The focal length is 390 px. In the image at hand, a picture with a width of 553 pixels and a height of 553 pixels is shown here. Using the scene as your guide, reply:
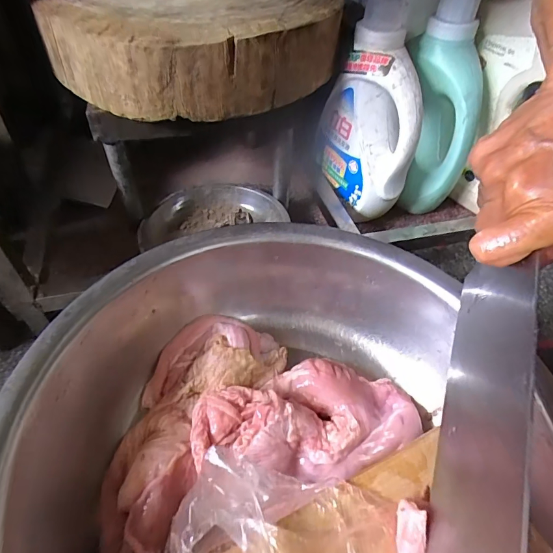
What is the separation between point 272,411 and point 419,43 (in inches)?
20.40

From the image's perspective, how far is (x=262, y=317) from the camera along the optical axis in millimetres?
474

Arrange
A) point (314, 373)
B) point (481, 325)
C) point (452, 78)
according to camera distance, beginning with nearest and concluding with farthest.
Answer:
point (481, 325) → point (314, 373) → point (452, 78)

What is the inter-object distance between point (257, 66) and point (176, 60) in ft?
0.276

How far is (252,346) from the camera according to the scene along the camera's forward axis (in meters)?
0.439

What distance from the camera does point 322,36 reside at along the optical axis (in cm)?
44.8

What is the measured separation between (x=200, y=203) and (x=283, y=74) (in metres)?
0.257

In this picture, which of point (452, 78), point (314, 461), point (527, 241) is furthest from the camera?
point (452, 78)

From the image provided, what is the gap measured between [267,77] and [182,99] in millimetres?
95

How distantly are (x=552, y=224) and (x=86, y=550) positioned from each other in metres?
0.396

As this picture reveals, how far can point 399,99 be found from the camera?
1.540 feet

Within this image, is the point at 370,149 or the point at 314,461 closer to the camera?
the point at 314,461

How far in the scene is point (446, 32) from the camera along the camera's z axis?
0.492 m

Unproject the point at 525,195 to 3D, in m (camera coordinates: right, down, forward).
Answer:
(0.128, -0.042, 0.202)

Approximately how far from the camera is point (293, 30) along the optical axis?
40.1 centimetres

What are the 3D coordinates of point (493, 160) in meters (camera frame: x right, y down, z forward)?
(0.122, -0.065, 0.221)

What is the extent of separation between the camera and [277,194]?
59.6 centimetres

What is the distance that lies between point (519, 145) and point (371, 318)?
0.269 meters

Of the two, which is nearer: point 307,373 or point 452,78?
point 307,373

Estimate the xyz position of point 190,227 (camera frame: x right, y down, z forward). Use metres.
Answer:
(-0.135, -0.077, 0.606)

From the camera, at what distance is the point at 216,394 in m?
0.375

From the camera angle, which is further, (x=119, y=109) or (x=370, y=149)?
(x=370, y=149)

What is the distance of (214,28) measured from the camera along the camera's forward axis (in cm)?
37.9
